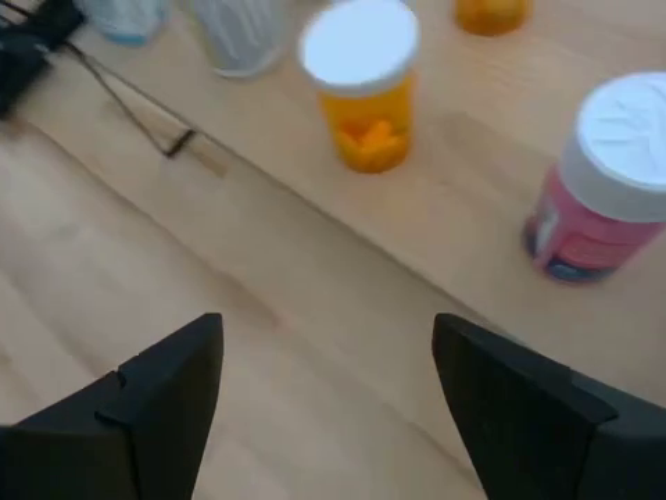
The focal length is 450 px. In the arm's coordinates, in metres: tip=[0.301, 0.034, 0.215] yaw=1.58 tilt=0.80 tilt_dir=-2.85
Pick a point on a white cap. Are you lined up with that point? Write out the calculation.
White cap: pixel (650, 154)
Going straight down, the gripper lands at: (398, 404)
Error right in the image ≈ 0.082 m
Error up in the image ≈ 0.043 m
Image right, in the arm's axes = (cos(yaw), sin(yaw)) = (cos(1.58), sin(1.58)) = (-0.009, 1.000)
Image up, in the arm's axes = (-sin(yaw), cos(yaw)) = (-1.000, -0.009)
Move = error right × image right + error up × image up = 0.082 × (-0.009, 1.000) + 0.043 × (-1.000, -0.009) = (-0.044, 0.082) m
Target = tip + move = (0.301, 0.034) + (-0.044, 0.082) = (0.257, 0.116) m
Distance to move = √((-0.044)² + 0.082²) = 0.093 m
Lined up (within 0.02 m)? 0.093 ≥ 0.02, so no
